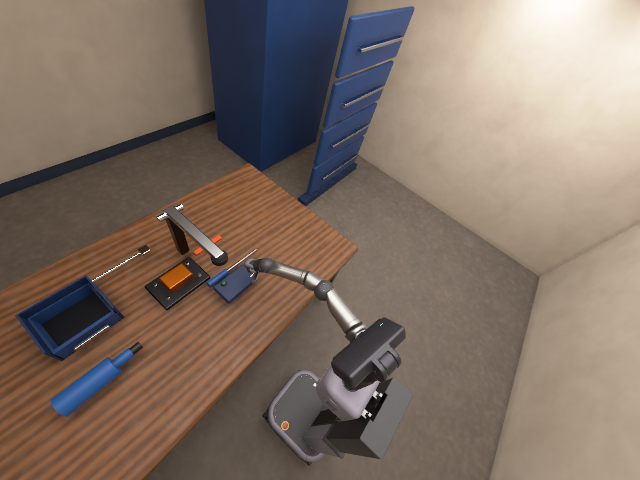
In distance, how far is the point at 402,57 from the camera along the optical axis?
2.86 meters

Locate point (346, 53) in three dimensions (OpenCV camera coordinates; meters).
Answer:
(0.187, -1.313, 1.905)

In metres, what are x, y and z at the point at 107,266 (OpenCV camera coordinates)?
(-1.100, 0.137, 1.401)

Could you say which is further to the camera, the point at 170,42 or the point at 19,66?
the point at 170,42

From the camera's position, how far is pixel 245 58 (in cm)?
239.6

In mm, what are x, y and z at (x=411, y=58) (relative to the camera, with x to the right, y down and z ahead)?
(951, -1887, 2813)

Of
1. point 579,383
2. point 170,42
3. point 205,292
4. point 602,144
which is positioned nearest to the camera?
point 205,292

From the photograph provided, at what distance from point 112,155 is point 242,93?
5.169 feet

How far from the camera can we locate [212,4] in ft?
7.51

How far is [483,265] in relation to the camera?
10.377 ft

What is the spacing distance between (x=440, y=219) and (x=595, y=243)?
146.6cm

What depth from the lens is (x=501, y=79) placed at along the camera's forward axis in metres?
2.46

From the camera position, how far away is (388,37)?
2.22 meters

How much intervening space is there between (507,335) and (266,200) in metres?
2.67

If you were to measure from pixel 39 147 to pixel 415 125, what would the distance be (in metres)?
3.72

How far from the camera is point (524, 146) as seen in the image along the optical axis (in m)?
2.64

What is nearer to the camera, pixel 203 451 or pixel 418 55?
pixel 203 451

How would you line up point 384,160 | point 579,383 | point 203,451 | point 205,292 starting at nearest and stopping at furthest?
point 205,292, point 203,451, point 579,383, point 384,160

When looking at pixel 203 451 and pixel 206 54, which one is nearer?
pixel 203 451

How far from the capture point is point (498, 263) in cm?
323.5

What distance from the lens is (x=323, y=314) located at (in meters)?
2.40

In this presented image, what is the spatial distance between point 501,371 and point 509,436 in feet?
1.76

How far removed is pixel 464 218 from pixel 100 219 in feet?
12.98
